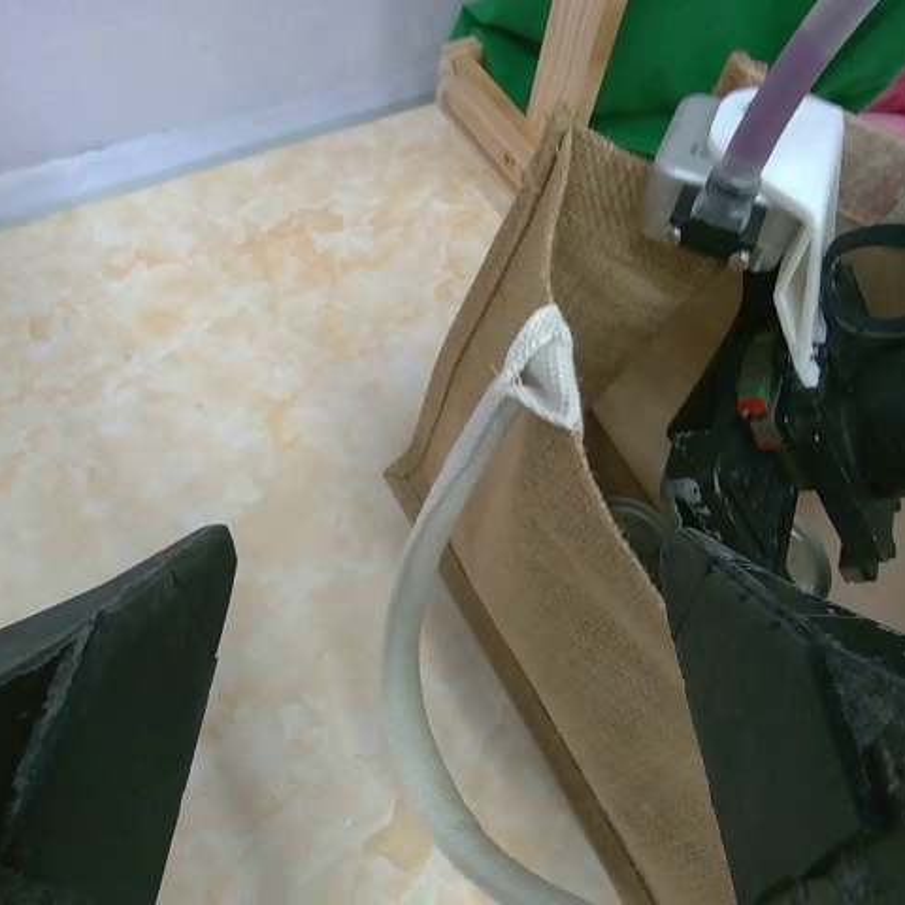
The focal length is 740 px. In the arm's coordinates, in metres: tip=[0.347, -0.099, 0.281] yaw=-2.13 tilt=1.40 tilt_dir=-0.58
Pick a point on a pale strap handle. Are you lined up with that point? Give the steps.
Pale strap handle: at (536, 381)
Spot straight below the gripper: (415, 750)
Error right in the picture ≈ 0.023 m
Error up in the picture ≈ 0.050 m
Picture right, in the arm's axes = (cos(yaw), sin(yaw)) = (cos(-2.13), sin(-2.13)) = (-0.531, -0.848)
Picture up, in the arm's axes = (-sin(yaw), cos(yaw)) = (0.848, -0.531)
Move = error right × picture right + error up × picture up = 0.023 × (-0.531, -0.848) + 0.050 × (0.848, -0.531) = (0.030, -0.046) m
Goal = tip + move = (0.347, -0.099) + (0.030, -0.046) = (0.377, -0.145) m
Length of the move = √(0.030² + (-0.046)²) = 0.055 m
Lined up (within 0.02 m)? 0.055 ≥ 0.02, so no
